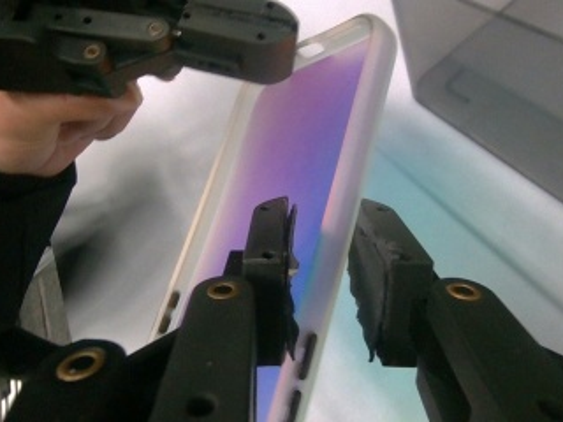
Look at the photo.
does the case seen at x=310, y=150 sit closer to the lens than the spot at x=210, y=366 does
Return a boolean.
False
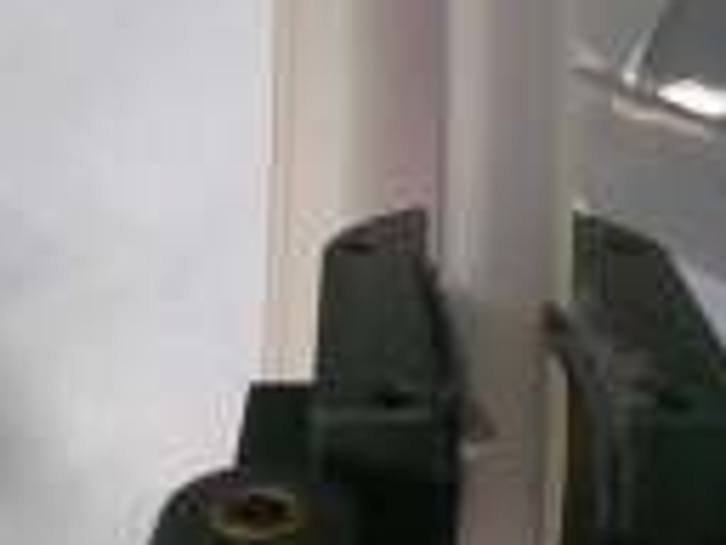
does the spot at x=604, y=8 sit closer to the lens than the spot at x=87, y=25 does
Return a boolean.
True
